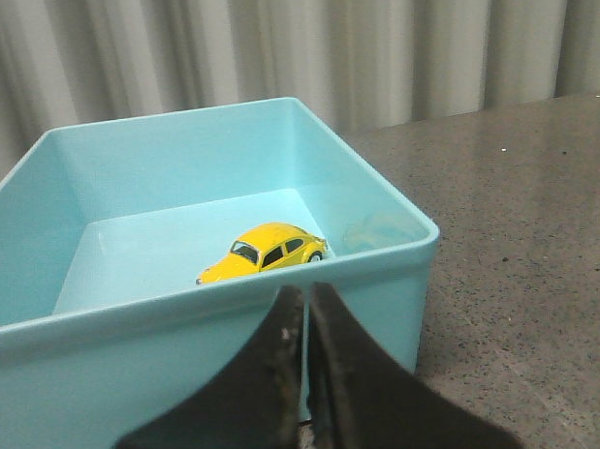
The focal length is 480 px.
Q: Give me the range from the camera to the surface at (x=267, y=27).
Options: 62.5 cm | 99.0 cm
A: 62.5 cm
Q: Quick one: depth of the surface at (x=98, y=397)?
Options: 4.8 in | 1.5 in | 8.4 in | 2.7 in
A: 8.4 in
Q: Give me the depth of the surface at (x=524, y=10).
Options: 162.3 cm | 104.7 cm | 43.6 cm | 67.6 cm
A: 67.6 cm
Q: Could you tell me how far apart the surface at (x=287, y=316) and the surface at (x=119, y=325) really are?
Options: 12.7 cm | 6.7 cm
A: 12.7 cm
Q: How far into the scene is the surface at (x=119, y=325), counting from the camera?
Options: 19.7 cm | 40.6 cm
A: 19.7 cm
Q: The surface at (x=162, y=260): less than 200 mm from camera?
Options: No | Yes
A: No
